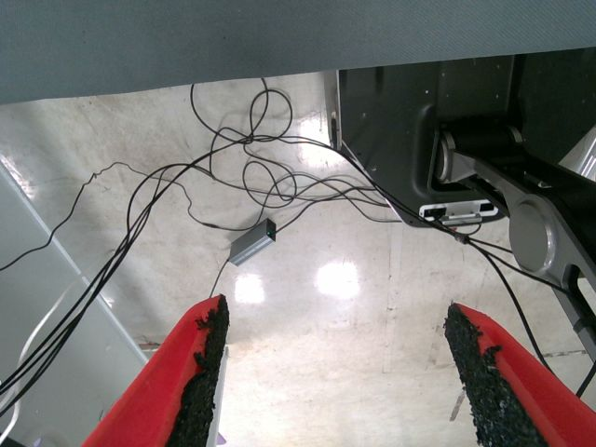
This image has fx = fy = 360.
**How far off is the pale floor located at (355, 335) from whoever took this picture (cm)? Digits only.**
195.6

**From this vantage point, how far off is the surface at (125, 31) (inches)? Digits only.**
6.5

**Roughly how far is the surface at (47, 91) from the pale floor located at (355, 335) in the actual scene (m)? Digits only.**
1.934

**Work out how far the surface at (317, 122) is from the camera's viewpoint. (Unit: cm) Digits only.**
113.3

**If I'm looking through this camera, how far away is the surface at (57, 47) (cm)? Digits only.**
16.9

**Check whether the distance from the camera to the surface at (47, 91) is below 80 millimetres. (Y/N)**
N

